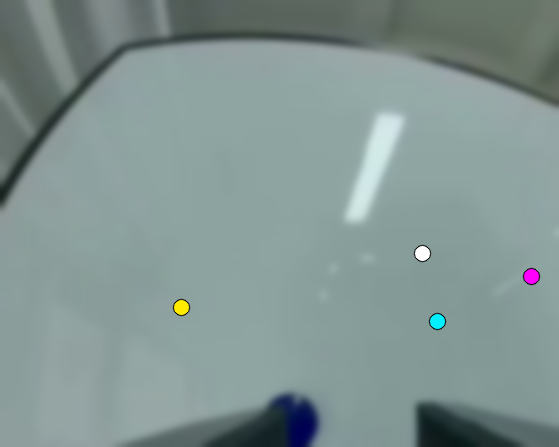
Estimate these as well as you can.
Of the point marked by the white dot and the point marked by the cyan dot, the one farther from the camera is the point marked by the white dot.
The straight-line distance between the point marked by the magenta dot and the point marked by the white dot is 10.8 centimeters.
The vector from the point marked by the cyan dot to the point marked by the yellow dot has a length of 16.8 centimeters.
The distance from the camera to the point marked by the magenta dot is 16.4 centimeters.
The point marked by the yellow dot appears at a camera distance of 17.0 centimeters.
